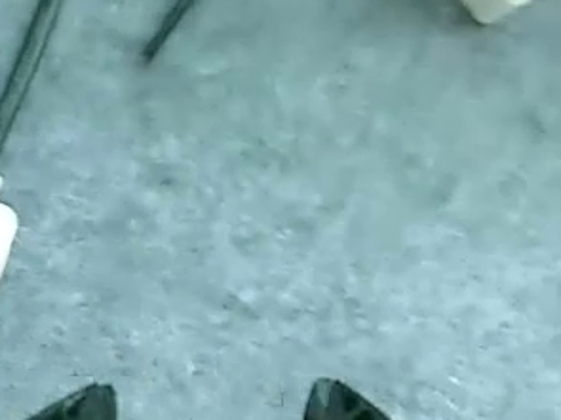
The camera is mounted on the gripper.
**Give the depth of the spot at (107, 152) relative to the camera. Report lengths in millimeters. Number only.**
219

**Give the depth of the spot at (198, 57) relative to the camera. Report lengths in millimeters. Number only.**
228

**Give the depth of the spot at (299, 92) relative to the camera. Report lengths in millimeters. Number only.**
234

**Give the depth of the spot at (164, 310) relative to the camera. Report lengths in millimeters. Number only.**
220

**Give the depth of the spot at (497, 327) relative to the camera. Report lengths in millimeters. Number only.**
244

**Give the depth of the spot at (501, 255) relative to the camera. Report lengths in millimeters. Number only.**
246

